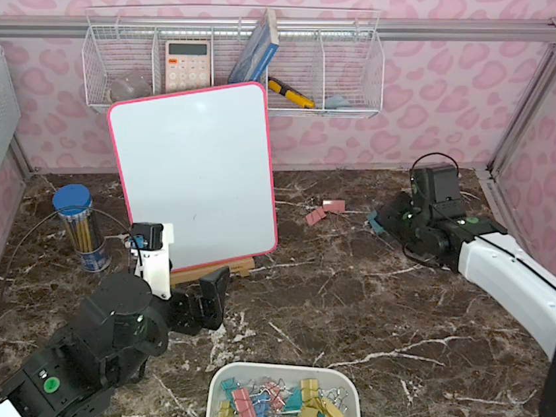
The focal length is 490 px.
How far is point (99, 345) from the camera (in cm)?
47.8
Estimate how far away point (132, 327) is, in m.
0.489
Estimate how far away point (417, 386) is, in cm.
88.5
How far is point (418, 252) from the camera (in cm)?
83.1
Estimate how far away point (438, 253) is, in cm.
66.1
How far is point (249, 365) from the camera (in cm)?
85.1
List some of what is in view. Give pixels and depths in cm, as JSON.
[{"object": "blue lid pencil tube", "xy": [72, 202], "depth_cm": 90.6}]
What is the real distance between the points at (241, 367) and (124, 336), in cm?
39.6
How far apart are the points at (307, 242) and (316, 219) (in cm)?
6.4
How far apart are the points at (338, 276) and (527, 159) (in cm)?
55.5
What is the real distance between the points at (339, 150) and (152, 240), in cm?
78.4
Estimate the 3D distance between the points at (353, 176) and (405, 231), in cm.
45.0
